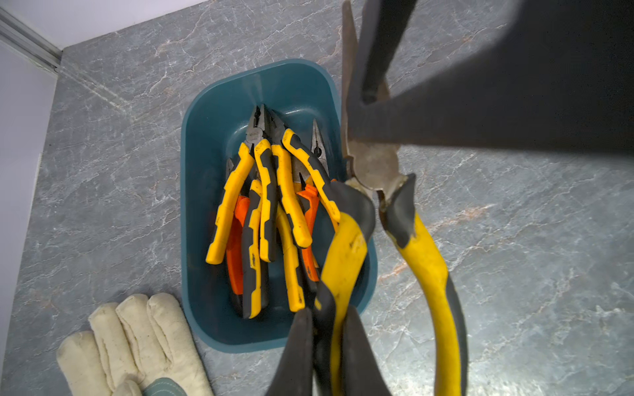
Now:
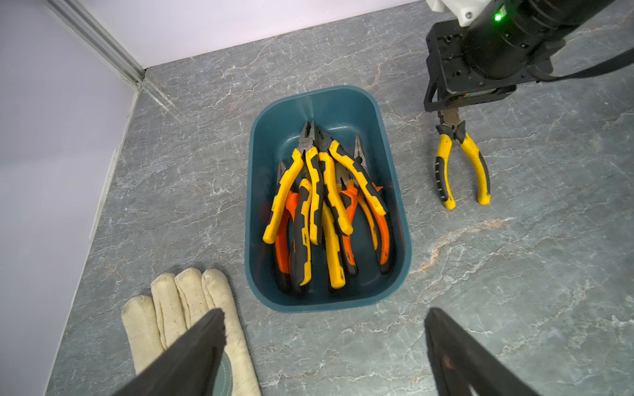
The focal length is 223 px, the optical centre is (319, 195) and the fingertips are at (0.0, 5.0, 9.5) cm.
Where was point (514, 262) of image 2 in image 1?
[494, 256]
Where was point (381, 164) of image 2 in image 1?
[342, 154]
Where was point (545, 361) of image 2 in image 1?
[526, 361]
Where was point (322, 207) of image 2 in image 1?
[276, 214]
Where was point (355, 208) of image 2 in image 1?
[315, 211]
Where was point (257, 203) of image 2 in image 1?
[200, 215]
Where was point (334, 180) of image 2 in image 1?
[290, 179]
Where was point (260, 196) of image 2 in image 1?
[205, 205]
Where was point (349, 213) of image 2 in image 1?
[307, 220]
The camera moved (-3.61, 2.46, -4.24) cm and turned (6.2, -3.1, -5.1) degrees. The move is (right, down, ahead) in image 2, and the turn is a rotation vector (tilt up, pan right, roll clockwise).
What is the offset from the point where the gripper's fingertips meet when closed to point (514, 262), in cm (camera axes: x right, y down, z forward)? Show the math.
In image 1: (494, 256)
Lens distortion: small
Corrected for the turn = (494, 256) rotated by (-6.2, 3.1, 5.1) degrees = (514, 304)
Shift in y = 304 - 262 = 42 px
Pixels from centre = 304 - 195 = 109 px
Depth = (focal length * move down - pixels from centre * move ahead) / shift = (223 * 2.46 - 109 * (-4.24)) / 42 = (548.58 - (-462.16)) / 42 = 1010.74 / 42 = 24.1 cm
Right of the camera ~ 21.0 cm
Down from the camera ~ 6.9 cm
Offset = (right, down, depth) - fingertips = (21.0, 6.9, 24.1) - (0.0, 5.0, 9.5) = (21.0, 1.9, 14.6) cm
Would the fingertips close on that exact spot? no
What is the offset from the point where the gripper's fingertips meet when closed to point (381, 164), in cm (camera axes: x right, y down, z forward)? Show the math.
In image 1: (342, 154)
Lens distortion: small
Corrected for the turn = (342, 154) rotated by (-6.2, 3.1, 5.1) degrees = (356, 181)
Shift in x = 356 - 381 = -25 px
Pixels from centre = 356 - 319 = 37 px
Depth = (focal length * move right - pixels from centre * move ahead) / shift = (223 * (-3.61) - 37 * (-4.24)) / (-25) = (-805.03 - (-156.88)) / (-25) = -648.15 / (-25) = 25.9 cm
Right of the camera ~ 7.1 cm
Down from the camera ~ -3.3 cm
Offset = (right, down, depth) - fingertips = (7.1, -3.3, 25.9) - (0.0, 5.0, 9.5) = (7.1, -8.3, 16.4) cm
Would the fingertips close on that exact spot? no
